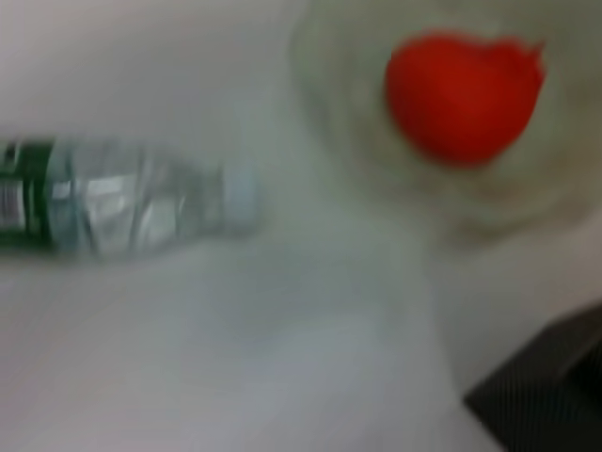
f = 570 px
Q1. 600 millimetres — is the spot at (135, 227) closer than that to the camera? Reply YES or NO.
A1. YES.

Q2. What's the depth of the bottle @ (113, 202) in this frame, in millimetres? Roughly is fine. Digits only.
A2. 274

Q3. depth from camera for the pen holder @ (546, 387)
Answer in millimetres. Roughly is fine. Digits only.
A3. 232

